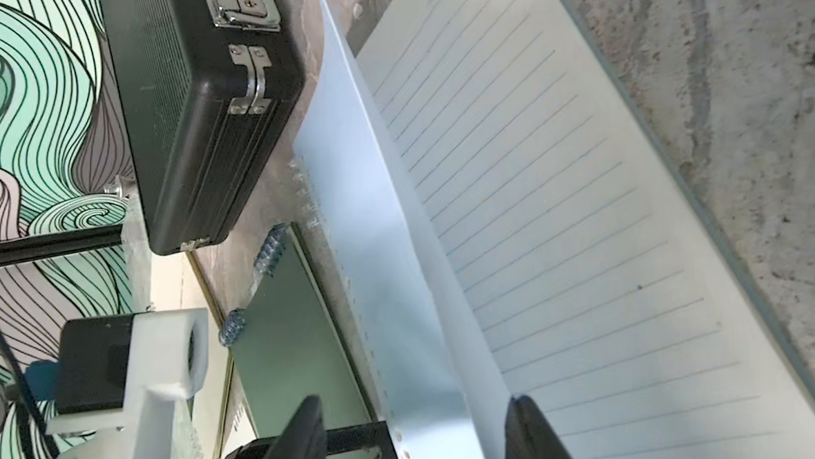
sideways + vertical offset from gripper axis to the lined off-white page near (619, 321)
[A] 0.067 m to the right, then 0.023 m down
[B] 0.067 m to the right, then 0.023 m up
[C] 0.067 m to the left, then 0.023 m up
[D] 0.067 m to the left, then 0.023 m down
A
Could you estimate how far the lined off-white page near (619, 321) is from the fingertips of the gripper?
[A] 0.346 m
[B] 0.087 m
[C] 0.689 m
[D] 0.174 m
B
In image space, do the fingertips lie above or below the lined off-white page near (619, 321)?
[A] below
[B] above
A
